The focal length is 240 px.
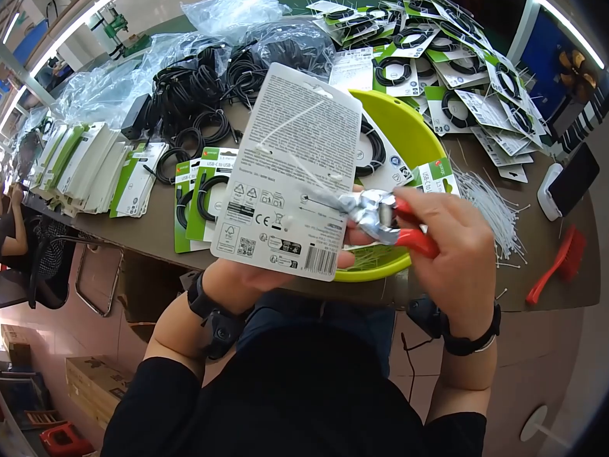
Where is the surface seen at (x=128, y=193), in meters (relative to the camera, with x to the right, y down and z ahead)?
(-0.381, -0.076, 0.409)

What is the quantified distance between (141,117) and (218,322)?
0.559 metres

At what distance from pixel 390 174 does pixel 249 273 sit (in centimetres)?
20.6

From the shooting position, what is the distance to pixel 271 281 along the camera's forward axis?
20.7 cm

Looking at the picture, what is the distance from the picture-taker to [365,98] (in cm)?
31.0

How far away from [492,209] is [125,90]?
101.2 cm

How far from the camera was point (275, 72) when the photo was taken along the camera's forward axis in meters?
0.181

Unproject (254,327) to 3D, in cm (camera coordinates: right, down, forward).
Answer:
(-11.0, 22.6, 49.8)

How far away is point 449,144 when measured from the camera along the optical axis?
0.394 meters

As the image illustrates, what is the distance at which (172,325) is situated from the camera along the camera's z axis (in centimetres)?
24.4

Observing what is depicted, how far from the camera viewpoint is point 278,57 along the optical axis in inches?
17.14

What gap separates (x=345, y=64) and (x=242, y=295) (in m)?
0.523

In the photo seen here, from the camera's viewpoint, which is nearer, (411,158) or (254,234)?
(254,234)

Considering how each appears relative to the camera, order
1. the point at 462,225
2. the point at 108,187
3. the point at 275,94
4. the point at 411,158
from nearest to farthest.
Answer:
the point at 462,225 → the point at 275,94 → the point at 411,158 → the point at 108,187

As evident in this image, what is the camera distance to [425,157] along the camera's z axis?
31.2 centimetres

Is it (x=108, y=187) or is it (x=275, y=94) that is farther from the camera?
(x=108, y=187)

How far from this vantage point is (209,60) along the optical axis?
438 mm

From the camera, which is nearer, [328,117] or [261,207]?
[261,207]

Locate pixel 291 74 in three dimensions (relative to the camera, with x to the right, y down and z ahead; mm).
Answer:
(-9, -143, 187)

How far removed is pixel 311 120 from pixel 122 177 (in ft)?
1.647

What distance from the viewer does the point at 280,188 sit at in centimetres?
17.5

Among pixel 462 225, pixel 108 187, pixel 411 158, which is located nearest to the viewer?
pixel 462 225

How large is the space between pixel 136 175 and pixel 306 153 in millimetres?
444
